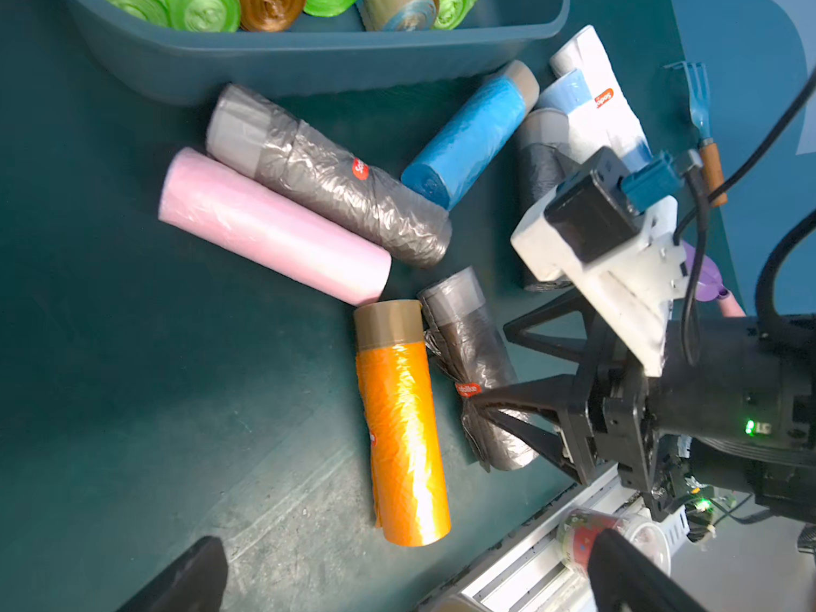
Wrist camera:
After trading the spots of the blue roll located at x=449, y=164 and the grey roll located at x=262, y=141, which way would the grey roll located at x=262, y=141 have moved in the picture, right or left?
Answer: right
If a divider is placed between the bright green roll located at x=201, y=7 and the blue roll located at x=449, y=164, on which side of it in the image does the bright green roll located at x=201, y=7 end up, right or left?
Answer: left
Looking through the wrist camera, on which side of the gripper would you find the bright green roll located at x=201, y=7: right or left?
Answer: left
